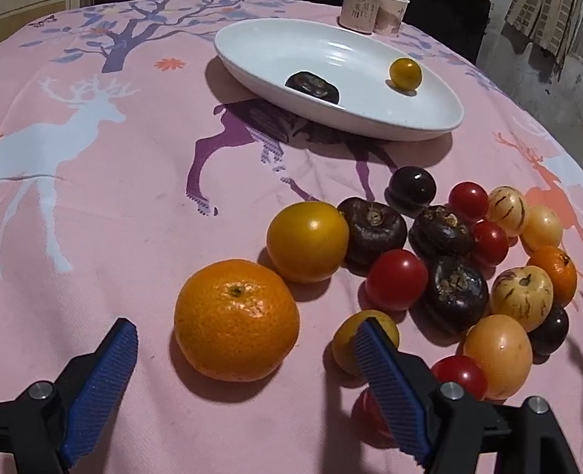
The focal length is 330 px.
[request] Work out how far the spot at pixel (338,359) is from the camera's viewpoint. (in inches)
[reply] ~5.1 in
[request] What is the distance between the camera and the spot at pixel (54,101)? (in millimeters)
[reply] ~220 mm
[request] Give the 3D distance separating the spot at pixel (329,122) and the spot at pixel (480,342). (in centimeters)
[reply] ~17.4 cm
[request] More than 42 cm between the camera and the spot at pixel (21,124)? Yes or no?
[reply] no
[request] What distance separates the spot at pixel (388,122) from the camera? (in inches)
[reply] ~8.5 in
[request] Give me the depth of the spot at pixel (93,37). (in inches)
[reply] ~13.3 in
